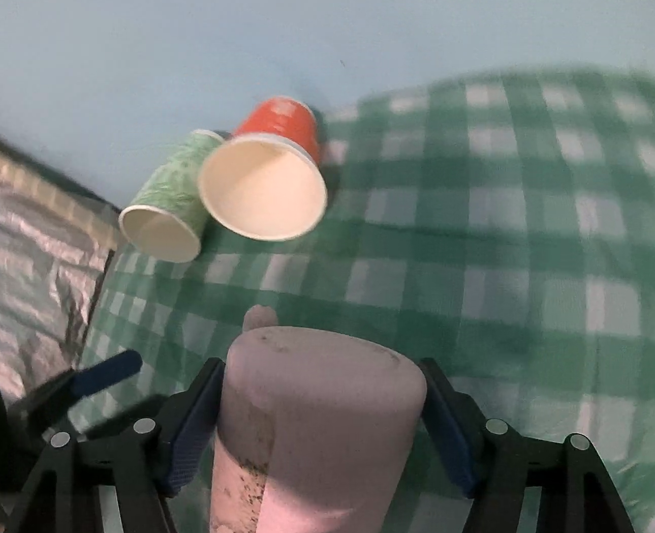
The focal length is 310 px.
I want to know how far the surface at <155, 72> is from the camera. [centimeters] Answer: 25.6
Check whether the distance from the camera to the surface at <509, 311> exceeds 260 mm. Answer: no
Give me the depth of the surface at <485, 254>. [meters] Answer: 0.159
